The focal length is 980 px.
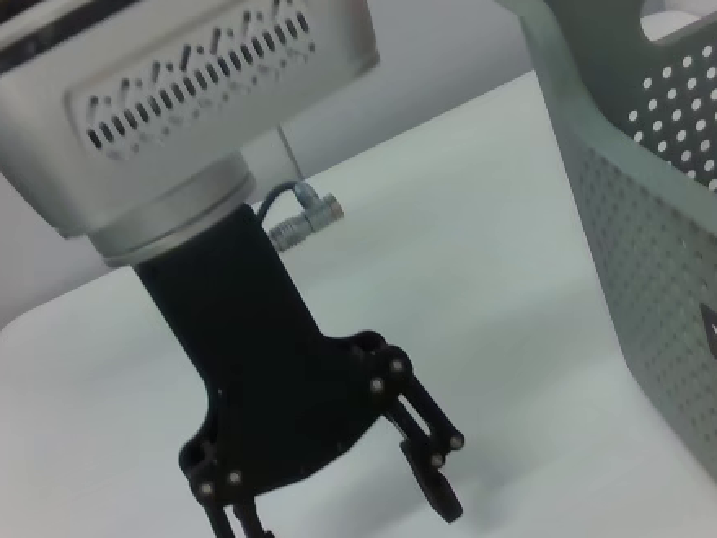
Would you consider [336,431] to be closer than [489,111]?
Yes

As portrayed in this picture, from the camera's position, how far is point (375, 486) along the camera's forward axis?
0.457 meters

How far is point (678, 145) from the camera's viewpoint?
0.447 m

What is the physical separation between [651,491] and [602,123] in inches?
6.24

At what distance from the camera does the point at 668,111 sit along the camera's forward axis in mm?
439

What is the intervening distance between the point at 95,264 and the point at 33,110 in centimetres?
53.9

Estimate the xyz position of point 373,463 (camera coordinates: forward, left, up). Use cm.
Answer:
(47.1, -0.7, -9.4)

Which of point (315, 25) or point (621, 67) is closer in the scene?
point (315, 25)

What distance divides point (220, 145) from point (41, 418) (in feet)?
1.306

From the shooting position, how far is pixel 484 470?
0.440 metres

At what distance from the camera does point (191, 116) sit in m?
0.276

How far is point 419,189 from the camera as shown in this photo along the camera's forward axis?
2.247 ft

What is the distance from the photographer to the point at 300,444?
1.121 feet

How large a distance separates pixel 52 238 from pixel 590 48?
1.610ft

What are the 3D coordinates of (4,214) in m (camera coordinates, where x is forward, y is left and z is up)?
(0.753, 0.268, 0.041)

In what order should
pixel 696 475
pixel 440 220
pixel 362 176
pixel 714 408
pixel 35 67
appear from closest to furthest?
pixel 35 67 → pixel 714 408 → pixel 696 475 → pixel 440 220 → pixel 362 176

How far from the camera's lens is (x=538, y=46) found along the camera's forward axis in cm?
33.7

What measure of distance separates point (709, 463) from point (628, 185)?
0.120 meters

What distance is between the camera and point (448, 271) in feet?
1.923

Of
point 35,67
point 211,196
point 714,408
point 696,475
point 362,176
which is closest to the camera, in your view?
point 35,67

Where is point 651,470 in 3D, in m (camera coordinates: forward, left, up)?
(0.405, -0.120, -0.083)

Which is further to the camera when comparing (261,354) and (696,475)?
(696,475)

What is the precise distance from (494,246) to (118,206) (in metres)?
0.343
